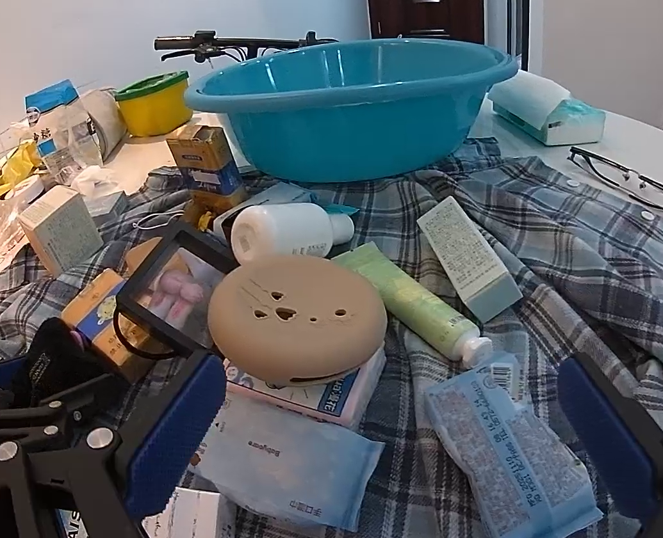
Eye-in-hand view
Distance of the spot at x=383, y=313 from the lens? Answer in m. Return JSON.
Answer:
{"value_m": 0.178}
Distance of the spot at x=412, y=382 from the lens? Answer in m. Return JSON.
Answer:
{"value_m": 0.188}
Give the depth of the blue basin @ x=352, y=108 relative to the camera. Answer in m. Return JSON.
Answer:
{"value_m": 0.263}
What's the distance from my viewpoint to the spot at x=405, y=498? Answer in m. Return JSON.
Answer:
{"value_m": 0.145}
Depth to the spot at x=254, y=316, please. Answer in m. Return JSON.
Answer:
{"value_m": 0.164}
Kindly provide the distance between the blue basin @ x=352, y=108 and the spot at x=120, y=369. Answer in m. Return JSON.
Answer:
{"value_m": 0.229}
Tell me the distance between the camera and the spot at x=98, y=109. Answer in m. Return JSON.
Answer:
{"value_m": 0.535}
